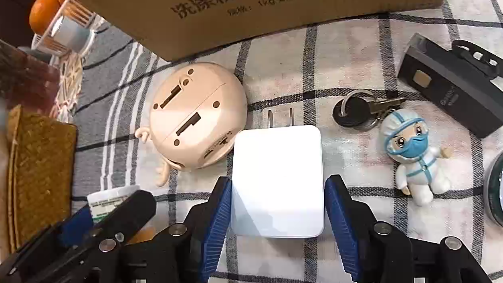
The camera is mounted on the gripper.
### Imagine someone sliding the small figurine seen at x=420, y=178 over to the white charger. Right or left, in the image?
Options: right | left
left

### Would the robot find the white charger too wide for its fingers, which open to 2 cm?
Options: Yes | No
Yes

